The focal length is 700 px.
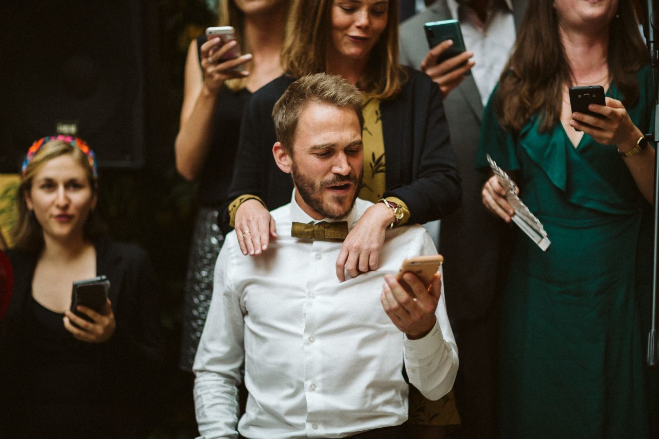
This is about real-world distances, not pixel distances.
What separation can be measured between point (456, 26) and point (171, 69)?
1.74 meters

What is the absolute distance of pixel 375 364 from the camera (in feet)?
5.73

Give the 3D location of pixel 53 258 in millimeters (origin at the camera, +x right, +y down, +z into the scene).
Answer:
(-973, 136, 2467)

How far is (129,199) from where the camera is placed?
342cm

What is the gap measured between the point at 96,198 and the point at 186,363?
27.0 inches

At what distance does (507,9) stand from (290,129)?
3.71 feet

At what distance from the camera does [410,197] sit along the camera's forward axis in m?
1.81

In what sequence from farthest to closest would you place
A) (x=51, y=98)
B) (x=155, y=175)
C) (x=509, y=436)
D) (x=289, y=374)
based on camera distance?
(x=155, y=175) > (x=51, y=98) > (x=509, y=436) > (x=289, y=374)

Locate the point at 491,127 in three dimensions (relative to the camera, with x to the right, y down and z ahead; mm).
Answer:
(514, -290, 2213)

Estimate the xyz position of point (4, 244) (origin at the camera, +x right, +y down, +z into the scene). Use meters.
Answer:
(-1.18, 0.09, 2.55)

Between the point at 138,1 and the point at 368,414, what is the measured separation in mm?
1906

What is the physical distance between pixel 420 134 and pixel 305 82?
1.26ft

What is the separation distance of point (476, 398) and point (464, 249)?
0.50 m

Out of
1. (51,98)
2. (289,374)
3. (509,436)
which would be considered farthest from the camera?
(51,98)

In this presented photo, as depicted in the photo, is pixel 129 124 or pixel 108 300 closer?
pixel 108 300

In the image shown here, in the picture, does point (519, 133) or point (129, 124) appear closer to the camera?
point (519, 133)

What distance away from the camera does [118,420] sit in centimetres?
231

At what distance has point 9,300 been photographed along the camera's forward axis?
6.53 ft

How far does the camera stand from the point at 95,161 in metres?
2.69

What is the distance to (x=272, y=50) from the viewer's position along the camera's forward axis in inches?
95.5

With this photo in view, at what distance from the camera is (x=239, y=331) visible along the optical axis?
6.42 ft

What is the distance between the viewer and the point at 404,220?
1.78 m
